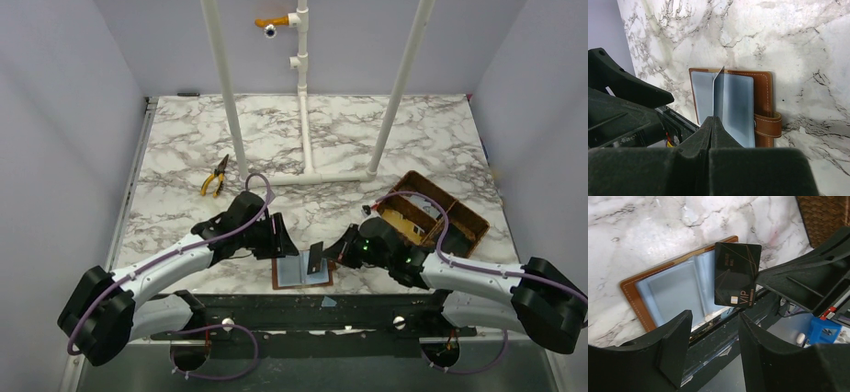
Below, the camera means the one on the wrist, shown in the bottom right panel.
How far does the dark credit card at (736, 273) sit to either side of the jaws? [inches]
=> right by 1.0
How much approach distance remains between the fingertips and the dark credit card at (736, 273)? [inches] Digits only.
=> 2.6
